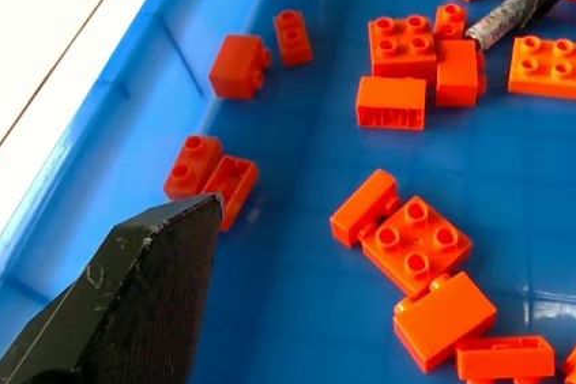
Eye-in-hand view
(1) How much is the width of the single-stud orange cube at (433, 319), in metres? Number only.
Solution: 0.019
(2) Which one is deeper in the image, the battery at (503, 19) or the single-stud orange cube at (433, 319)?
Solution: battery
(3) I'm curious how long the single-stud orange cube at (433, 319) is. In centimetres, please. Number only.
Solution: 3.1
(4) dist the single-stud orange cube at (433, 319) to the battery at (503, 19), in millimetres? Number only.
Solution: 154
